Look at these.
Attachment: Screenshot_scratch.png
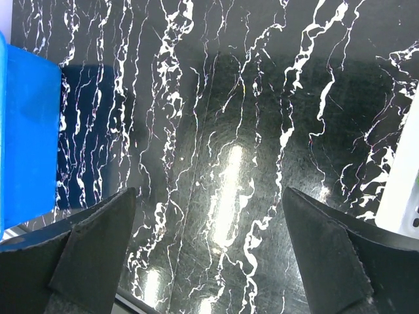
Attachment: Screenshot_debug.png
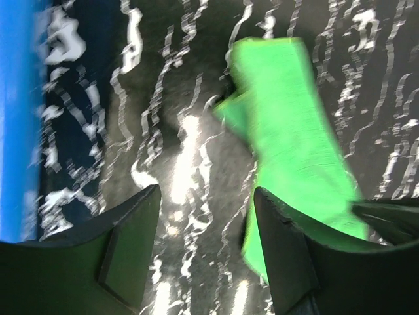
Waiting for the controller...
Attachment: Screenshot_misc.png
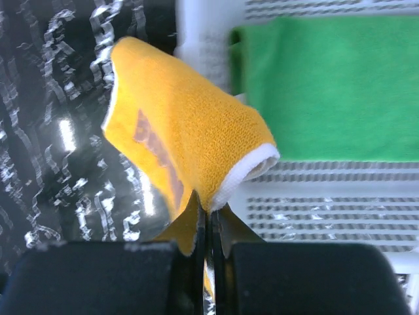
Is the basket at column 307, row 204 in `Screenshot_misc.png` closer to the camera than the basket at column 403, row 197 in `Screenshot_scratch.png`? no
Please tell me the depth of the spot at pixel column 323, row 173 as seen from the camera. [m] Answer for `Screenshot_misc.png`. 0.313 m
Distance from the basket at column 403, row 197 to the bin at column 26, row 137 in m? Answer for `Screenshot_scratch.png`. 0.607 m
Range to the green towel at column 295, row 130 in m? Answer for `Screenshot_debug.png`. 0.279 m
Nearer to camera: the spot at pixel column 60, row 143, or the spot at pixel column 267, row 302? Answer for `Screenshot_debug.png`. the spot at pixel column 60, row 143
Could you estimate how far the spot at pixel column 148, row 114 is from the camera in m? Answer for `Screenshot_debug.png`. 0.241 m
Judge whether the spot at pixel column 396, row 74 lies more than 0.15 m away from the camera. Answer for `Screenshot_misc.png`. yes
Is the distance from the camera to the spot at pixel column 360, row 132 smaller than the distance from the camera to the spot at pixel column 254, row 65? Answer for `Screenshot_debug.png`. no
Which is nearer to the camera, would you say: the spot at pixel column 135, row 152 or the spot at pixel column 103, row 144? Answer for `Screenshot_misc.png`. the spot at pixel column 135, row 152
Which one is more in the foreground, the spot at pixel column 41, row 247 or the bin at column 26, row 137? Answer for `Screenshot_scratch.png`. the spot at pixel column 41, row 247
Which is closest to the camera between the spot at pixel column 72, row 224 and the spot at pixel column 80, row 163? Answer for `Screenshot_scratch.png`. the spot at pixel column 72, row 224
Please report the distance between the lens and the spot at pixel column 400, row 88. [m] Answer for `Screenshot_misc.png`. 0.245 m
